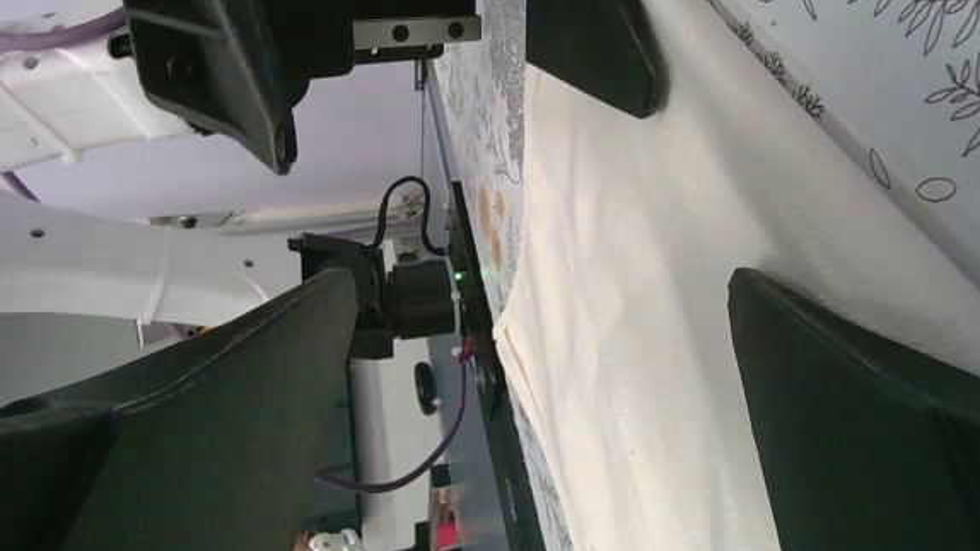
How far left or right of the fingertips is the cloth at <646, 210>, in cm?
right 3.1 cm
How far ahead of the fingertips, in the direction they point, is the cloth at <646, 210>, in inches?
1.9 in
